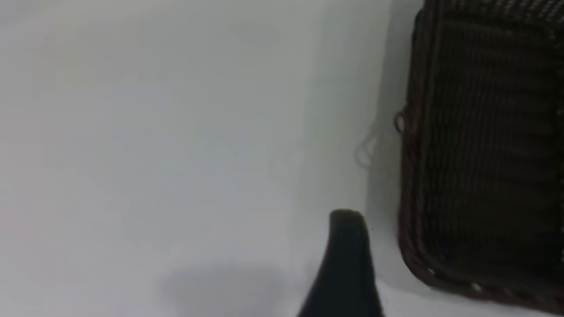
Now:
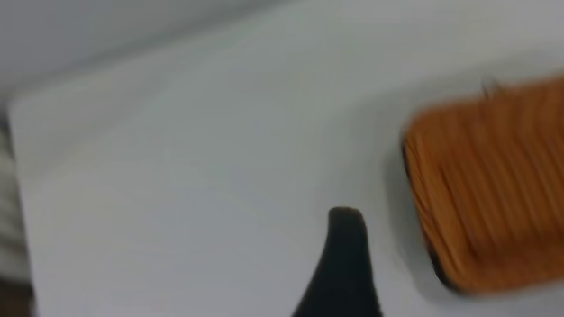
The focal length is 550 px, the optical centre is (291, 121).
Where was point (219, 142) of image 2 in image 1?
[173, 63]
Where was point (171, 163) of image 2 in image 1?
[102, 75]
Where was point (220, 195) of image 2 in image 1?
[158, 133]
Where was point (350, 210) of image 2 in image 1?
on the gripper
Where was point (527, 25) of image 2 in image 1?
out of view
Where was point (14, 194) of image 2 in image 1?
out of view
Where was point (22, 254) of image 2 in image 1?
out of view
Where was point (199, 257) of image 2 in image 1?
[112, 207]
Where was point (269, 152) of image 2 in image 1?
[237, 91]
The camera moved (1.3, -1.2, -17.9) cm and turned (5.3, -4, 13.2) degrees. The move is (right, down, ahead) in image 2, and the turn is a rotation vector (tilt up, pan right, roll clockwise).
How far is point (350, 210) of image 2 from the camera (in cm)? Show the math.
Match in image 1: it moves with the camera, so can't triangulate
Depth by eye ~ 68.1 cm
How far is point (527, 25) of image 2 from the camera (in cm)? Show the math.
Match in image 1: out of view, so can't triangulate
Depth by eye ~ 75.0 cm
